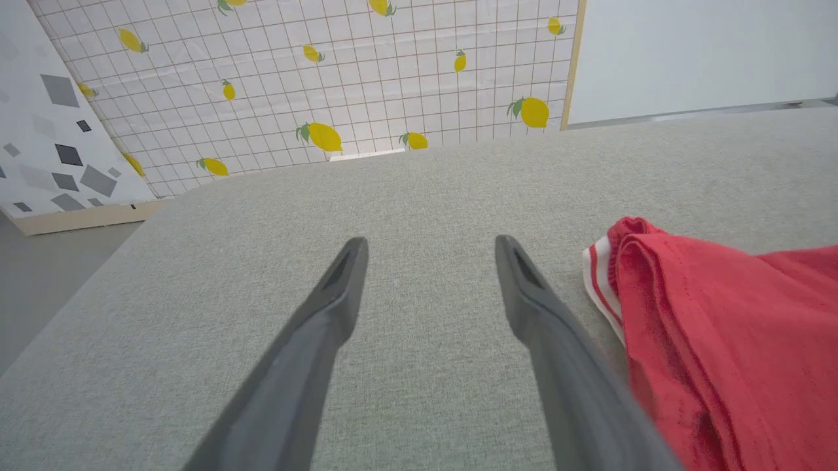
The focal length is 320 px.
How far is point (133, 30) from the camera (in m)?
0.715
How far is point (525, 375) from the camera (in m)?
0.168
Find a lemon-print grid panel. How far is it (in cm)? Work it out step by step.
Location: (359, 78)
Opposite edges: (86, 98), (565, 98)
Span in the image = 565 - 86 = 479 px
Physical span ≈ 129.5 cm
Depth = focal length × physical span / span in the image = 320 × 129.5 / 479 = 86.5 cm
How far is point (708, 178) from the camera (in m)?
0.281
